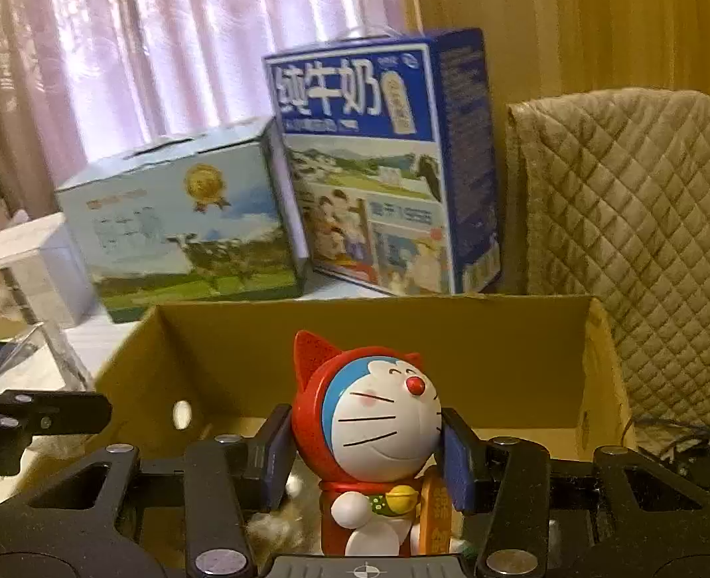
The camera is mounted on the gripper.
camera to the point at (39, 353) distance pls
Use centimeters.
21.8
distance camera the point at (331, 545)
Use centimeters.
11.4
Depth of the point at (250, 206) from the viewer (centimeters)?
52.9
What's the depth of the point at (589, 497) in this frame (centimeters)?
8.1
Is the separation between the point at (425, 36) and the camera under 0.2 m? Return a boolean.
False
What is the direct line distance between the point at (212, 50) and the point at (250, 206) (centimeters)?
105.0
